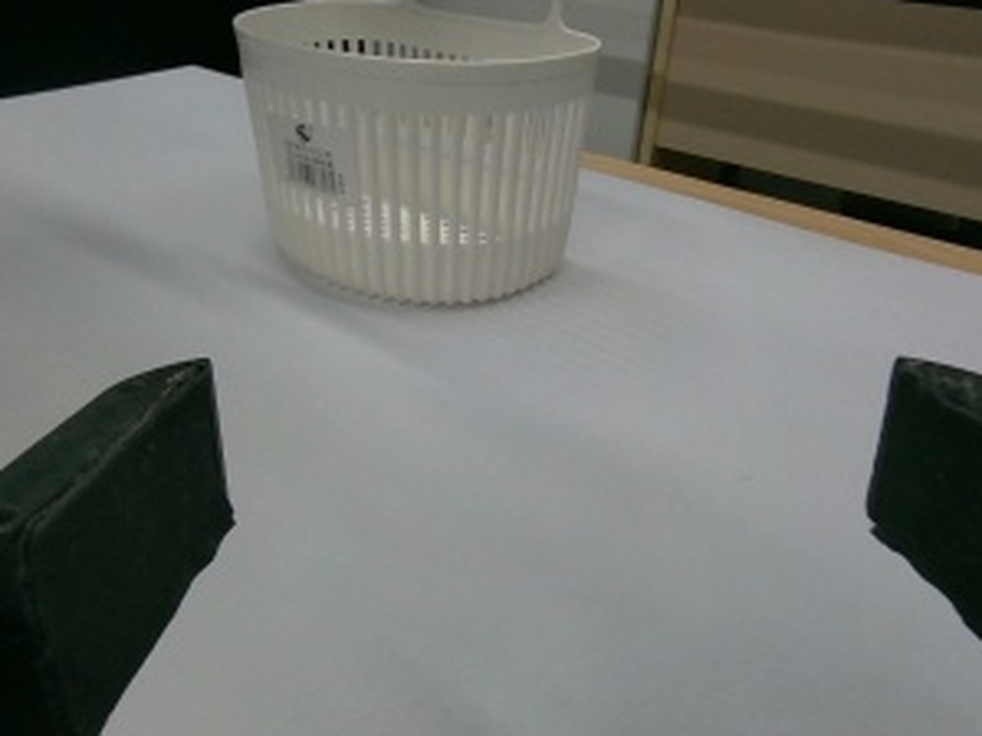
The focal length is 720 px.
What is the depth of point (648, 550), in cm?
20.0
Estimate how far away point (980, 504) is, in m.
0.078
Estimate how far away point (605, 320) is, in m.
0.307
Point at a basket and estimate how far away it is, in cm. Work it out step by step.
Location: (425, 152)
Endpoints: (254, 126), (586, 126)
Size in the image = 586 − 254 = 332 px
Physical size ≈ 13.7 cm
Distance = focal length × physical size ÷ size in the image = 720 × 13.7 ÷ 332 = 29.7 cm
